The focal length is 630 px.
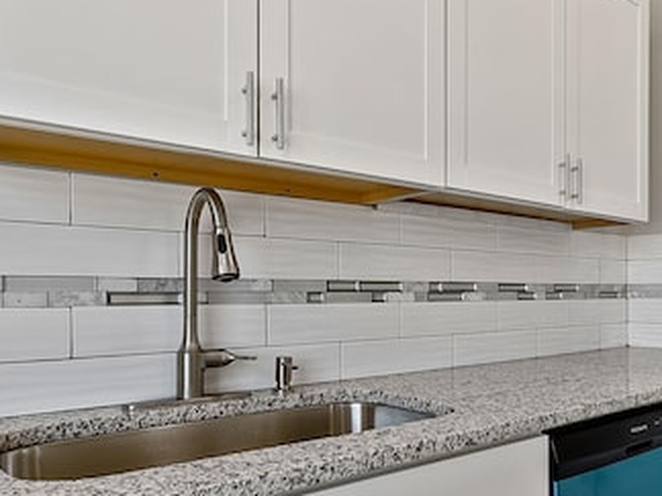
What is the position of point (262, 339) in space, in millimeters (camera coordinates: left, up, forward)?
(157, -224, 1563)

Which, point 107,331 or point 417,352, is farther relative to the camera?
point 417,352

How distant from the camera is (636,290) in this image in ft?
8.01

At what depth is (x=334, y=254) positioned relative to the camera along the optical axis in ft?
5.57

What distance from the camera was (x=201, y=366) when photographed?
140 cm

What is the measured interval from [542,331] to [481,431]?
1.18 m

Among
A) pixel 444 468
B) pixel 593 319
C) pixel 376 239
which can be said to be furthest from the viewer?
pixel 593 319

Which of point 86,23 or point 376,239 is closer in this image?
point 86,23

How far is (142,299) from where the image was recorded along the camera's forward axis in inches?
56.6

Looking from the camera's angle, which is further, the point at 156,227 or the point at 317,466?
the point at 156,227

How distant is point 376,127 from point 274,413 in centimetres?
68

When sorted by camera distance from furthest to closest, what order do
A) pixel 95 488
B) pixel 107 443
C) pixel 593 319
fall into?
pixel 593 319
pixel 107 443
pixel 95 488

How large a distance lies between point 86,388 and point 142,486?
23.7 inches

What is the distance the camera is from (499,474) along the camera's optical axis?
1105 mm

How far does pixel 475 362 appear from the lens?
1946 mm

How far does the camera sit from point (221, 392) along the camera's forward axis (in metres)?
1.49

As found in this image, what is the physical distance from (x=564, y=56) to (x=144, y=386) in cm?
143

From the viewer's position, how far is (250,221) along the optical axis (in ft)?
5.17

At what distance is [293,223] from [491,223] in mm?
728

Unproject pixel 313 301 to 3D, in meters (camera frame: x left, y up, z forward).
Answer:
(0.04, -0.14, 1.65)

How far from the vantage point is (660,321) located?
2.35m

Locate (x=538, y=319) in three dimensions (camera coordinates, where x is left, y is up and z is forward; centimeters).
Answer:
(-73, -25, 214)

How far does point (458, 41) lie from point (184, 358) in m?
0.98
